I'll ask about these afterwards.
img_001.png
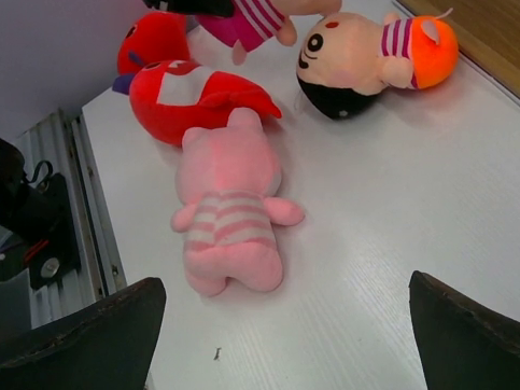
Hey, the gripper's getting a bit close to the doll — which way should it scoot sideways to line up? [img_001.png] Right
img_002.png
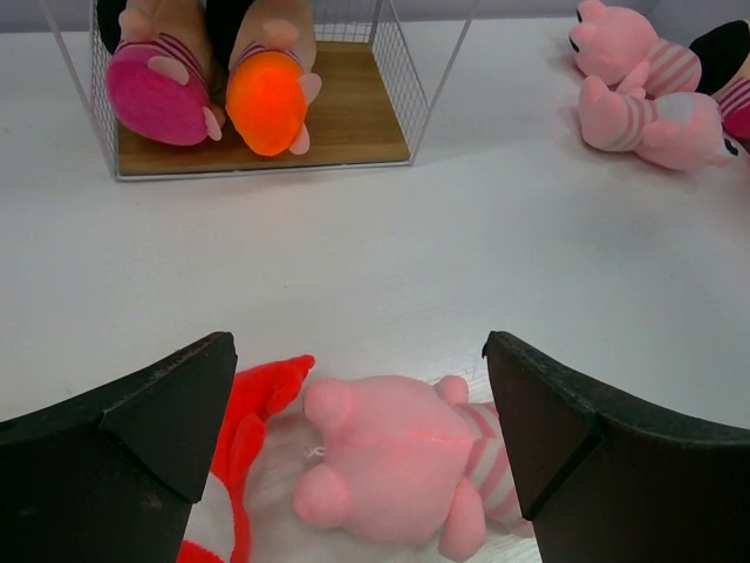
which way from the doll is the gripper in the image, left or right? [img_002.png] Right
